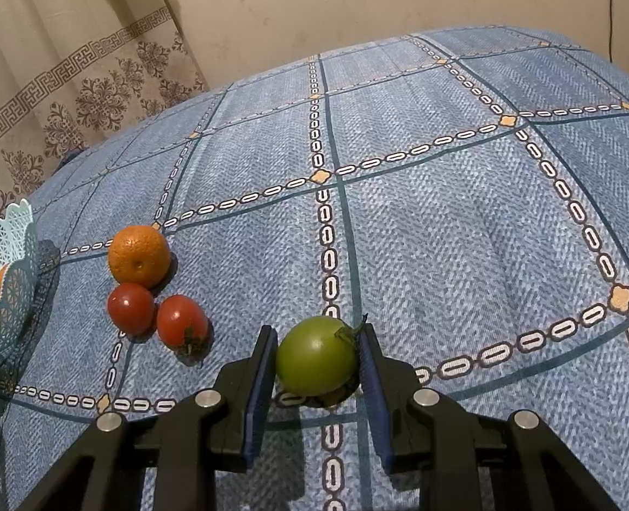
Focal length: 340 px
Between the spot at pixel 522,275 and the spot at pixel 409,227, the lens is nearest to the spot at pixel 522,275.
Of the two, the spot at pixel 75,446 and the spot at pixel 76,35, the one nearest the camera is the spot at pixel 75,446.
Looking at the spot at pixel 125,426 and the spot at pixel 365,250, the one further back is the spot at pixel 365,250.
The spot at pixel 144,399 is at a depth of 13.9 cm.
